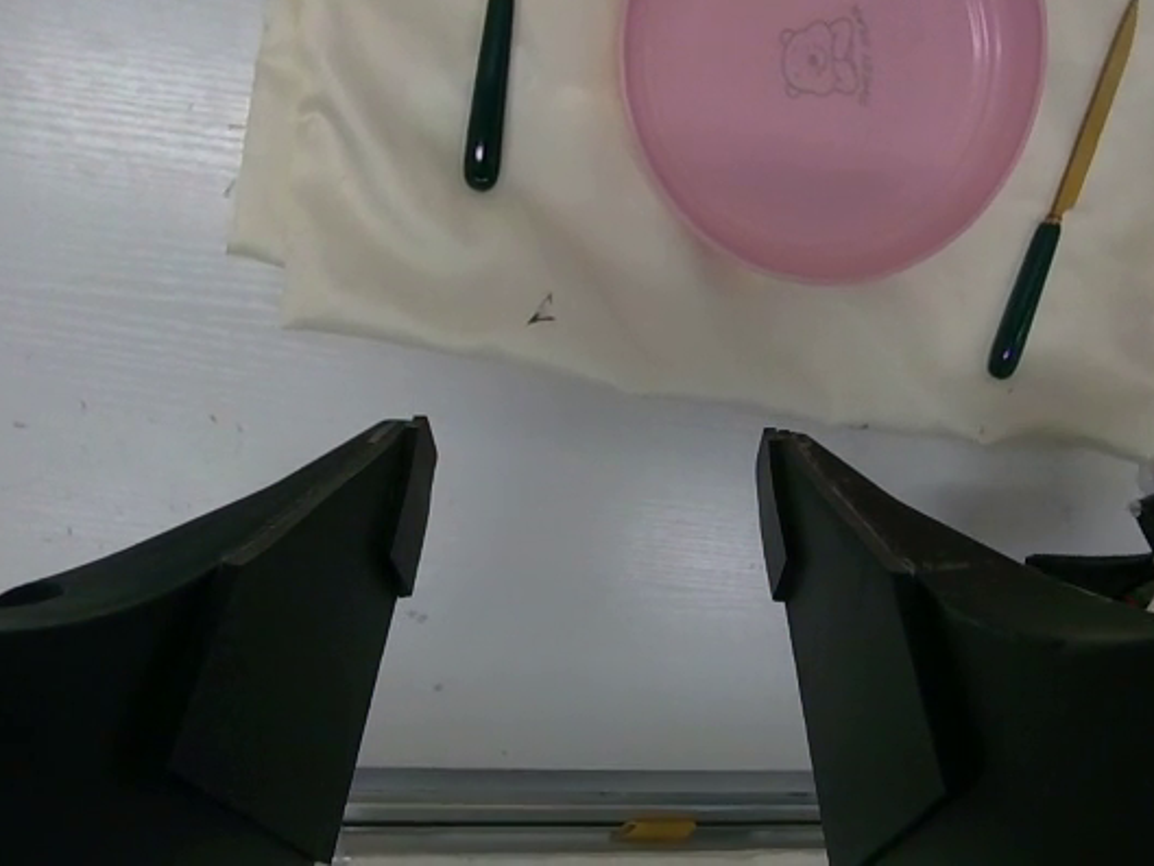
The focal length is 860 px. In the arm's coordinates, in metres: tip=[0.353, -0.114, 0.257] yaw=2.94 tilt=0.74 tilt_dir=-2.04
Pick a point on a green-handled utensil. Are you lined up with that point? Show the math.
Green-handled utensil: at (1019, 319)
Where the gripper would land if lowered vertically: (492, 301)
Error right in the picture ≈ 0.265 m
Error up in the picture ≈ -0.016 m
Picture right, in the arm's axes = (cos(yaw), sin(yaw)) = (cos(2.94), sin(2.94)) = (-0.980, 0.200)
Picture up, in the arm's axes = (-sin(yaw), cos(yaw)) = (-0.200, -0.980)
Move = error right × picture right + error up × picture up = 0.265 × (-0.980, 0.200) + (-0.016) × (-0.200, -0.980) = (-0.257, 0.069) m
New position = tip + move = (0.353, -0.114) + (-0.257, 0.069) = (0.096, -0.045) m
Length of the move = √((-0.257)² + 0.069²) = 0.266 m
Lined up (within 0.02 m)? 0.266 ≥ 0.02, so no
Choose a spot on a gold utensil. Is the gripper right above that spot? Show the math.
Gold utensil: at (485, 129)
Where the gripper would land if lowered vertically: (492, 301)
Error right in the picture ≈ 0.000 m
Error up in the picture ≈ 0.072 m
Picture right, in the arm's axes = (cos(yaw), sin(yaw)) = (cos(2.94), sin(2.94)) = (-0.980, 0.200)
Picture up, in the arm's axes = (-sin(yaw), cos(yaw)) = (-0.200, -0.980)
Move = error right × picture right + error up × picture up = 0.000 × (-0.980, 0.200) + 0.072 × (-0.200, -0.980) = (-0.014, -0.071) m
New position = tip + move = (0.353, -0.114) + (-0.014, -0.071) = (0.339, -0.185) m
Length of the move = √((-0.014)² + (-0.071)²) = 0.072 m
Lined up (within 0.02 m)? 0.072 ≥ 0.02, so no
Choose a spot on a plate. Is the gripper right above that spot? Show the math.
Plate: at (834, 49)
Where the gripper would land if lowered vertically: (492, 301)
Error right in the picture ≈ 0.157 m
Error up in the picture ≈ 0.111 m
Picture right, in the arm's axes = (cos(yaw), sin(yaw)) = (cos(2.94), sin(2.94)) = (-0.980, 0.200)
Picture up, in the arm's axes = (-sin(yaw), cos(yaw)) = (-0.200, -0.980)
Move = error right × picture right + error up × picture up = 0.157 × (-0.980, 0.200) + 0.111 × (-0.200, -0.980) = (-0.176, -0.077) m
New position = tip + move = (0.353, -0.114) + (-0.176, -0.077) = (0.177, -0.191) m
Length of the move = √((-0.176)² + (-0.077)²) = 0.192 m
Lined up (within 0.02 m)? 0.192 ≥ 0.02, so no
